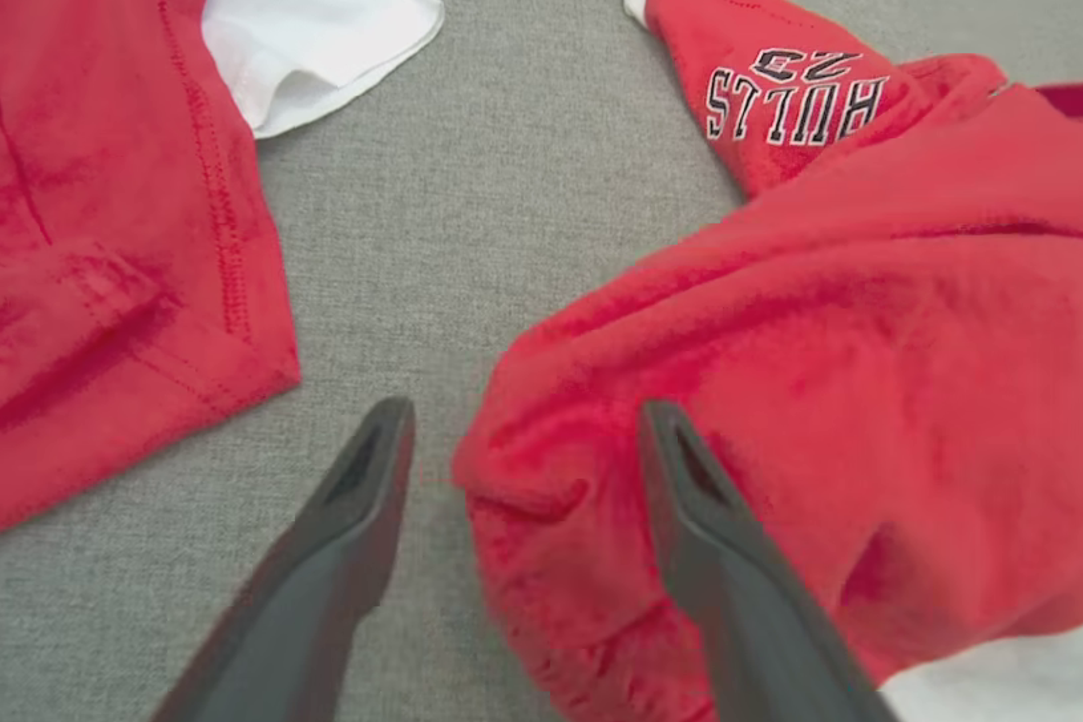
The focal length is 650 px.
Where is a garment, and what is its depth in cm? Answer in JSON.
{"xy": [917, 333], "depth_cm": 12.0}
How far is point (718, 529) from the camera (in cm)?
7.9
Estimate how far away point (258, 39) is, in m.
0.21
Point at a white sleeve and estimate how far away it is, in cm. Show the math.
Pixel: (315, 23)
Opposite edges: (202, 31), (436, 31)
Size in pixels = 436 − 202 = 234 px
Actual size ≈ 7.8 cm
Distance from the camera = focal length × actual size ÷ size in pixels = 650 × 7.8 ÷ 234 = 21.7 cm
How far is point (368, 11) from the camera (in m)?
0.23
